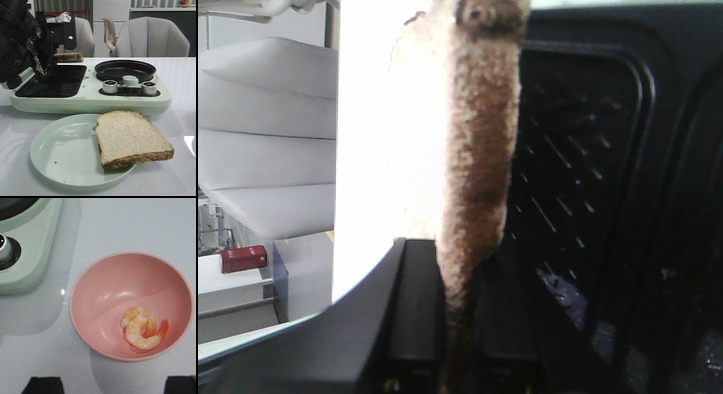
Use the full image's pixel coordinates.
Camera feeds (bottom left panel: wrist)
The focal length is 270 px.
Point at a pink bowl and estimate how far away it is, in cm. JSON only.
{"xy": [98, 285], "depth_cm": 33.9}
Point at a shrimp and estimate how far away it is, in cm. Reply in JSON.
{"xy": [142, 328], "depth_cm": 33.3}
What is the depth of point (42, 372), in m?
0.332
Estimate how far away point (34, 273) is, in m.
0.329
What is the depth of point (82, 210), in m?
0.441
